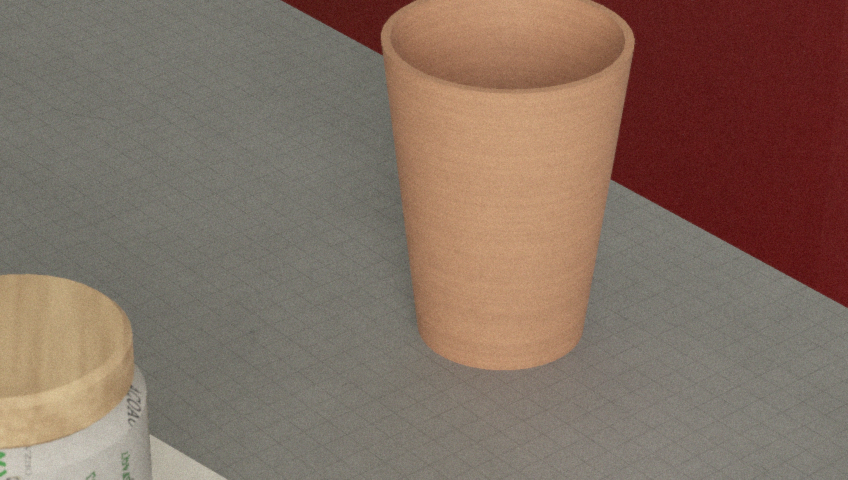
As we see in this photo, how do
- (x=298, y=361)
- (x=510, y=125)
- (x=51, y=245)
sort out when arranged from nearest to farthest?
(x=510, y=125) < (x=298, y=361) < (x=51, y=245)

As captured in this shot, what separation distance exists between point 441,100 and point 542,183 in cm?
4.3

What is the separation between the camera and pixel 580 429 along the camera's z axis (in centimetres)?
75.0

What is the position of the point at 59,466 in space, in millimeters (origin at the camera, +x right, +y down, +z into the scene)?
(-90, 56, 581)

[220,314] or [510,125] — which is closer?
[510,125]

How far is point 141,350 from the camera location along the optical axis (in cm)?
78.9

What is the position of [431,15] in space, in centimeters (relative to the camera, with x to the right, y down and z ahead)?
(0.2, -7.4, 77.7)

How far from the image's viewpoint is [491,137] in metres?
0.725

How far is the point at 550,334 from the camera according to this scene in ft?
2.548

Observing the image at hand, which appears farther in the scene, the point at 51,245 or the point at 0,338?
the point at 51,245

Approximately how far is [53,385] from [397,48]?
0.225 meters

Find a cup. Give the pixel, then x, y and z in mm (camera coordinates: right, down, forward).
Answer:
(504, 167), at (25, -23, 731)

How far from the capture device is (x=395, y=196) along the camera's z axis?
88.2 centimetres

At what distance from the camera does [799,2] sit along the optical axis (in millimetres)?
1778

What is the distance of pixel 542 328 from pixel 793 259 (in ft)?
3.708

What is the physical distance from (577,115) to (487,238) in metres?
0.051

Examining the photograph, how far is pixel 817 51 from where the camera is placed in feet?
5.838

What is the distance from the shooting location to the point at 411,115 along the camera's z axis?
738 mm
